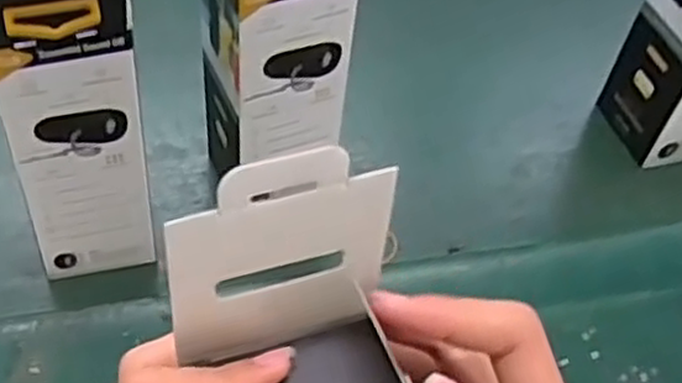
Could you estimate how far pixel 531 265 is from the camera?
58.1 cm

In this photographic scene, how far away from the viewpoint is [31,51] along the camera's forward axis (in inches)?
15.84

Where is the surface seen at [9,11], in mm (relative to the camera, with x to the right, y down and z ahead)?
(-149, -81, 361)

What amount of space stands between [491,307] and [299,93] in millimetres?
270

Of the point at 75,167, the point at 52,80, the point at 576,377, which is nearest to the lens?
the point at 52,80

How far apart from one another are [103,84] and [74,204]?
96 millimetres

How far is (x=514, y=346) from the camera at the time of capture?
28.4 centimetres

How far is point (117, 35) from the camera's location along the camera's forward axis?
16.35 inches

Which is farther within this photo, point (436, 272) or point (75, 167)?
point (436, 272)

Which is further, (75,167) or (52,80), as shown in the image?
(75,167)

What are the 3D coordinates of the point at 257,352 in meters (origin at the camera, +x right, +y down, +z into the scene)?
(-0.029, 0.055, 0.280)

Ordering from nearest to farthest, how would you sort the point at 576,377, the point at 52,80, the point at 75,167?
1. the point at 52,80
2. the point at 75,167
3. the point at 576,377

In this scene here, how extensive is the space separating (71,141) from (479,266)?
28.0 cm

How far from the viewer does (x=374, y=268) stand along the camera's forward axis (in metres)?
0.281

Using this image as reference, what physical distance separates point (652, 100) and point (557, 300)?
18.7cm

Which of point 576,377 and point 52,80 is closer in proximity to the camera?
point 52,80

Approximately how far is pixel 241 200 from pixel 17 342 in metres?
0.325

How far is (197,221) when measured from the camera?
9.23 inches

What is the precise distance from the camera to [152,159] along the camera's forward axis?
2.056 ft

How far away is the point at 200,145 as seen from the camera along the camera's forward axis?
63.7 centimetres

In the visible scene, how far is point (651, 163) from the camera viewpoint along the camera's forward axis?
26.33 inches

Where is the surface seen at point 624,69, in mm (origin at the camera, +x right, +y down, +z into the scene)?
(217, -94, 678)
